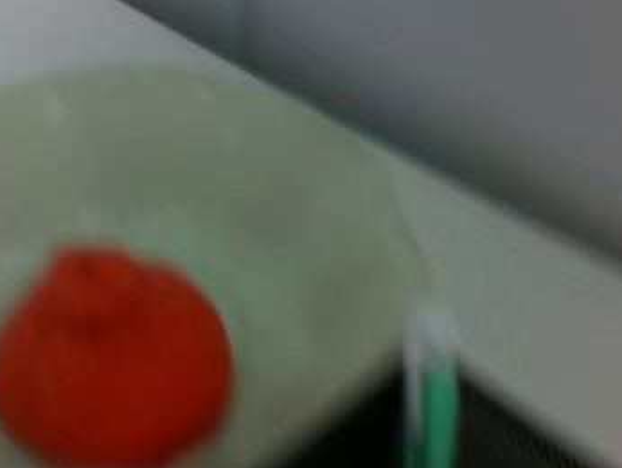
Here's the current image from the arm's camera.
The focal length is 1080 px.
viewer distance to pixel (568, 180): 49 cm.
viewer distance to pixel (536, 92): 47 cm.
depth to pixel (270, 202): 45 cm.
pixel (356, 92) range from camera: 54 cm.
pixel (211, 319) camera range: 37 cm.
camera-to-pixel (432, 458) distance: 28 cm.
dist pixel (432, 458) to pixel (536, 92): 23 cm.
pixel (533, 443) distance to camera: 28 cm.
